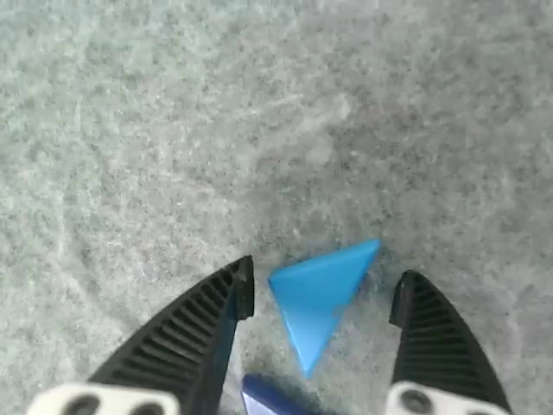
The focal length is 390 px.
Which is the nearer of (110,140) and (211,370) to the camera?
(211,370)

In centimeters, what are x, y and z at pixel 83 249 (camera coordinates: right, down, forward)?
(-6.5, 1.6, 13.6)

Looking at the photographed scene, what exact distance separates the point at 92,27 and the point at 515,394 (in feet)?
0.555

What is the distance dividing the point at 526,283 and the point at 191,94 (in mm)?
110

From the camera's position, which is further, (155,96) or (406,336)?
(155,96)

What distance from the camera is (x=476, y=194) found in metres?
0.107

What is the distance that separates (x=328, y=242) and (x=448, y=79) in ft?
0.181

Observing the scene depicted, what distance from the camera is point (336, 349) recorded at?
121 millimetres

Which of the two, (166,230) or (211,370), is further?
(166,230)

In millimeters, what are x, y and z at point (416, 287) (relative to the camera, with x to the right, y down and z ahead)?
(39, 23, 107)

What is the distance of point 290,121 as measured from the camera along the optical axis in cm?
11.6

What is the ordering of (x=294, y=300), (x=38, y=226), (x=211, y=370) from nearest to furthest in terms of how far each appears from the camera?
(x=211, y=370) < (x=294, y=300) < (x=38, y=226)

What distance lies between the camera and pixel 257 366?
127mm

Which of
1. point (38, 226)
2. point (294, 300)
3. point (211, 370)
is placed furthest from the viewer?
point (38, 226)

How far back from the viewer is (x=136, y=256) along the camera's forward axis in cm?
13.2

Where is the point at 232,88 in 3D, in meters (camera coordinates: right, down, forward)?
(-0.012, -0.035, 0.118)

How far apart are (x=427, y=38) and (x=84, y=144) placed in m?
0.110

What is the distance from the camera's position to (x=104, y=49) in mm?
126

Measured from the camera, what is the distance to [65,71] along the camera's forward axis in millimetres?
130

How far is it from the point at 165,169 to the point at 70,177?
3.5 cm

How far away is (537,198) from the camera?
104 millimetres

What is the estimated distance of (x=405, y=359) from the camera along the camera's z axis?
0.085 m

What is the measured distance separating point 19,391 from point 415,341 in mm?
147
